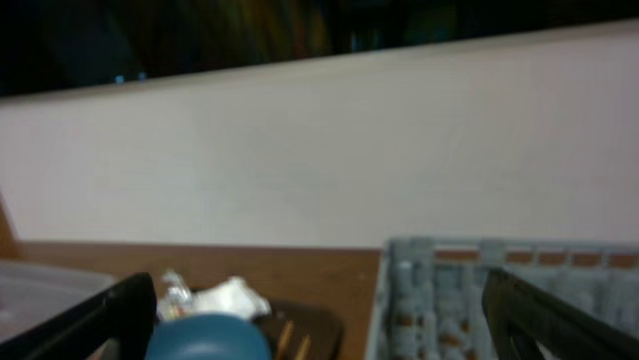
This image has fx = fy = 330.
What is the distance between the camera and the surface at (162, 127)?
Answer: about 0.694 metres
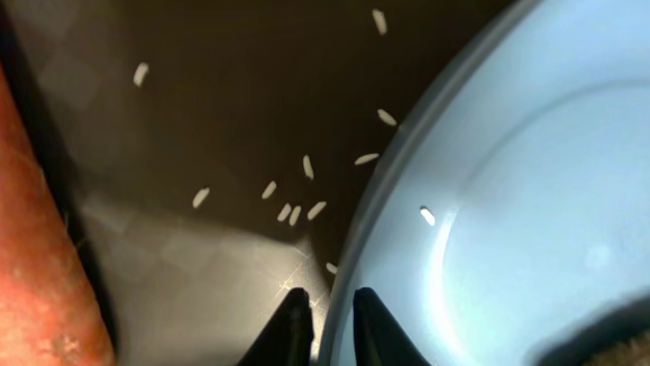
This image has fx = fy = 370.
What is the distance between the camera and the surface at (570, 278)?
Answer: about 0.121 metres
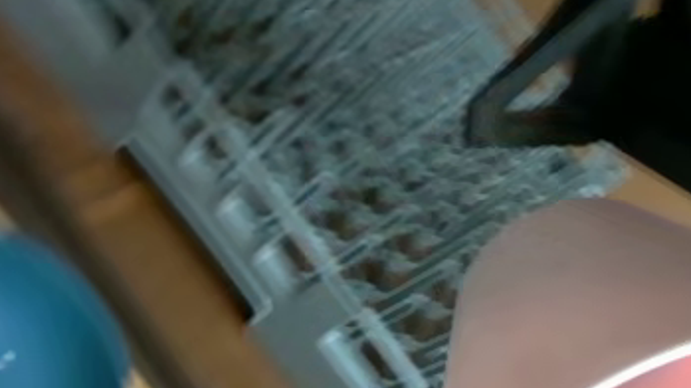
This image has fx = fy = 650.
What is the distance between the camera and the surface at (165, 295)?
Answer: about 0.446 metres
